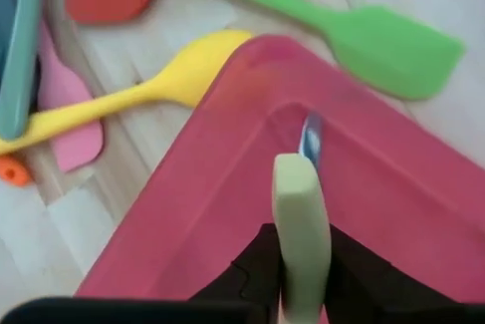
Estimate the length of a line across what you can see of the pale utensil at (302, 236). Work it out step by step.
True span ≈ 1.3 cm
Opposite edges: (278, 237), (330, 236)
Span in the image = √((330 - 278)² + (237 - 236)²) = 52 px
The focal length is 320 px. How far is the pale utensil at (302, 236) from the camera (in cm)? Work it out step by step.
Distance from the camera = focal length · true span / span in the image = 320 · 1.3 / 52 = 8.0 cm
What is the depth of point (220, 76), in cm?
18.3
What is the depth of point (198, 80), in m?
0.18
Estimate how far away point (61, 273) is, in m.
0.21
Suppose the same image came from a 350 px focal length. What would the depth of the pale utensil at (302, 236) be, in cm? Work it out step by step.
Distance from the camera = focal length · true span / span in the image = 350 · 1.3 / 52 = 8.8 cm
